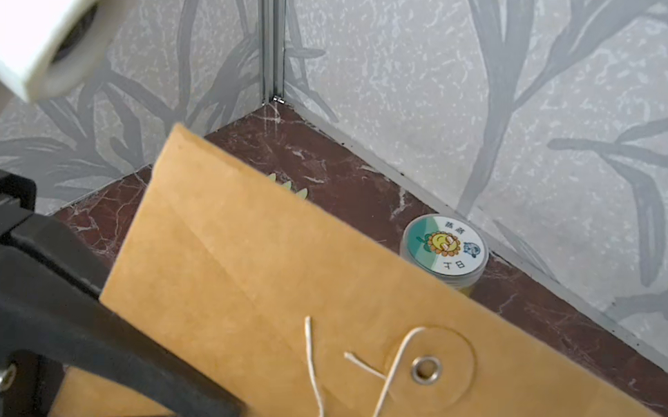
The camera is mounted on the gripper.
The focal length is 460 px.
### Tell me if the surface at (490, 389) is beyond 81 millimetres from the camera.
yes

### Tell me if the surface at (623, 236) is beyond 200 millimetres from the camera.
yes

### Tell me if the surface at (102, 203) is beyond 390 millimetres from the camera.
yes

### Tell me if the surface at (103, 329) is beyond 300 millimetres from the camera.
no

